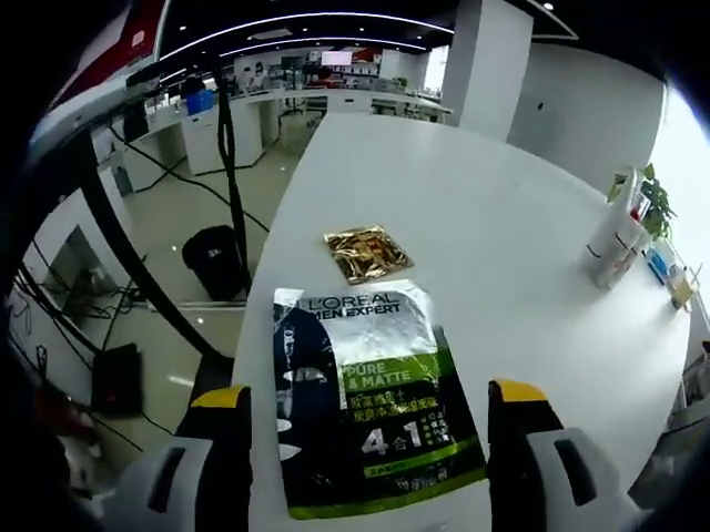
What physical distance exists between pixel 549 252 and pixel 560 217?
194 millimetres

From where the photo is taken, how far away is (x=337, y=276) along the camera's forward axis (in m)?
0.181

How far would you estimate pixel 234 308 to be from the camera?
39.01 inches

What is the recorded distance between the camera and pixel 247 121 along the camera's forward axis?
1.722m

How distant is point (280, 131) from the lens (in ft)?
9.162

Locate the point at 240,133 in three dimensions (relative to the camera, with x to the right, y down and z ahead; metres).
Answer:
(-1.278, -1.489, 1.784)

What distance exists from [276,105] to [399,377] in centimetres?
344.9

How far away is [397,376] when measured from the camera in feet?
0.431

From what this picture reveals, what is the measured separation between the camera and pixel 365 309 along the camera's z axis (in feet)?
0.530

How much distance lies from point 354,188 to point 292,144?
292.1cm

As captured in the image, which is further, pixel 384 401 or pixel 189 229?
pixel 189 229

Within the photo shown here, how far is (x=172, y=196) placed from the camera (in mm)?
1654

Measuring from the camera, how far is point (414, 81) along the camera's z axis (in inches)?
145.02

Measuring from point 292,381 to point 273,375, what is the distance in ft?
0.043

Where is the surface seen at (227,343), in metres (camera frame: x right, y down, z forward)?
(-0.604, 0.277, 0.873)

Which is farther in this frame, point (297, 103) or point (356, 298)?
point (297, 103)

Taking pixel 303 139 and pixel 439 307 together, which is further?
pixel 303 139
